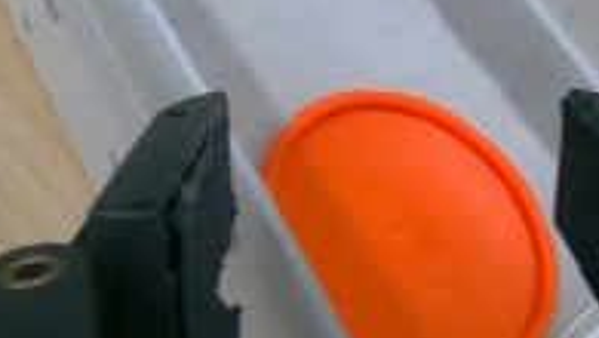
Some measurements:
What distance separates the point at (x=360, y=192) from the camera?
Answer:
32.3 centimetres
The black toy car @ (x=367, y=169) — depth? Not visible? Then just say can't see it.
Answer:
can't see it
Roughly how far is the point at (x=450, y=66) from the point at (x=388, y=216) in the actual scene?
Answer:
10.1 centimetres
